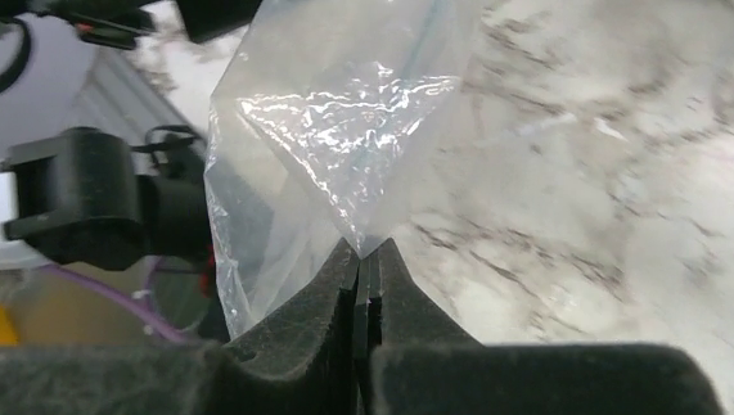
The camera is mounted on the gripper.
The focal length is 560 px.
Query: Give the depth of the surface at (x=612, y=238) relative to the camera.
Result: 0.281 meters or so.
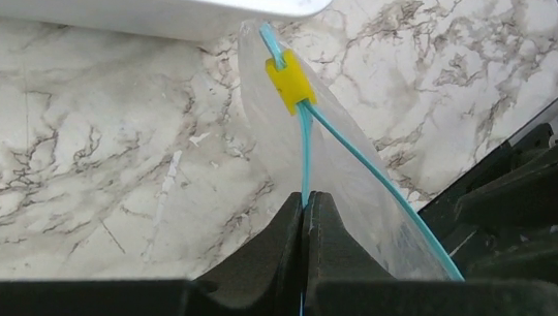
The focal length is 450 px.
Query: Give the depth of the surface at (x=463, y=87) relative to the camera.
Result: 0.534 meters or so.
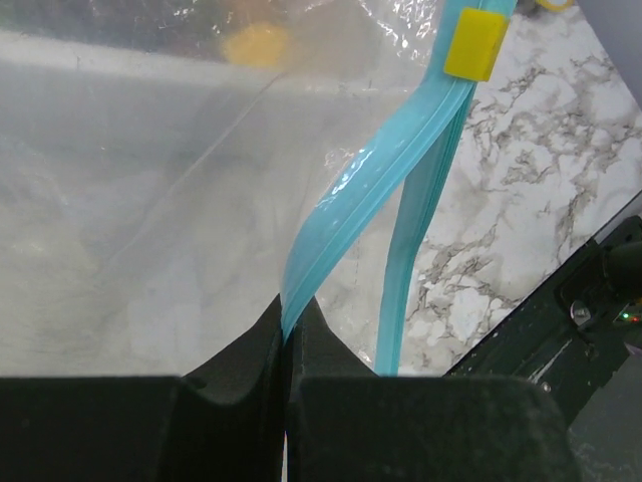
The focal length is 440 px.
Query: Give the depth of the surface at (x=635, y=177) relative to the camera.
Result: 0.591 meters or so.
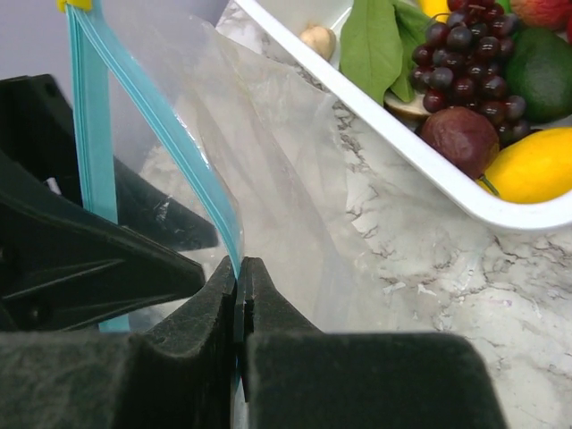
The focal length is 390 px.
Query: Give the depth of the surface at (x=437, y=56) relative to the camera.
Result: 0.364 meters or so.
